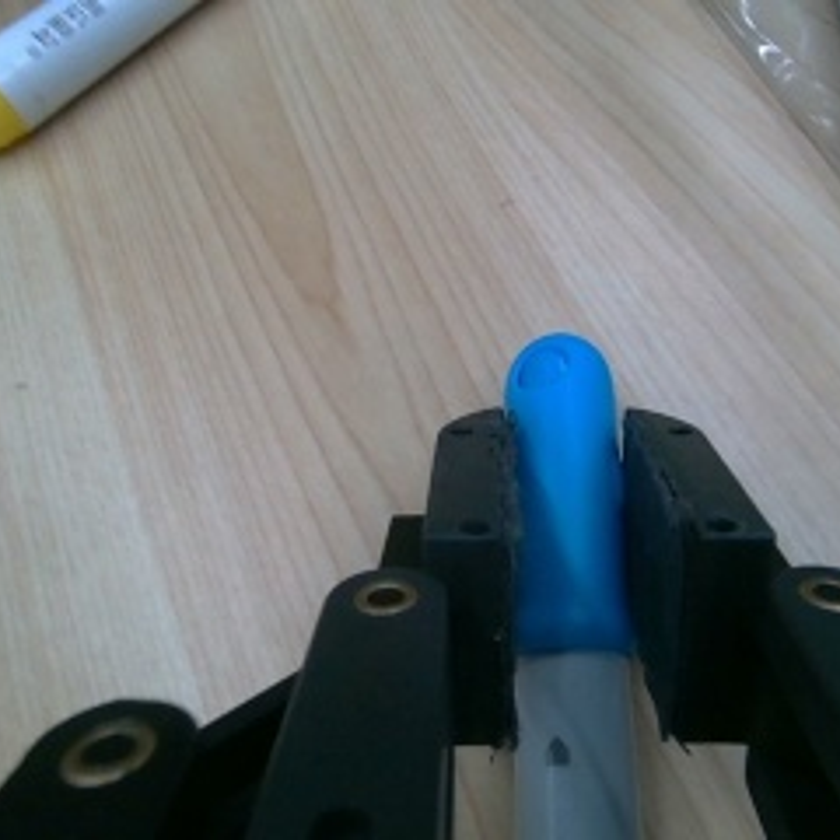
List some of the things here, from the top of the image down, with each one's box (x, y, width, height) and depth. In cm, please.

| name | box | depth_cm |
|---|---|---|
| black plastic part | [623, 410, 165, 332] | 8.4 |
| black plastic part | [424, 410, 94, 336] | 8.6 |
| black plastic part | [245, 567, 207, 273] | 6.2 |

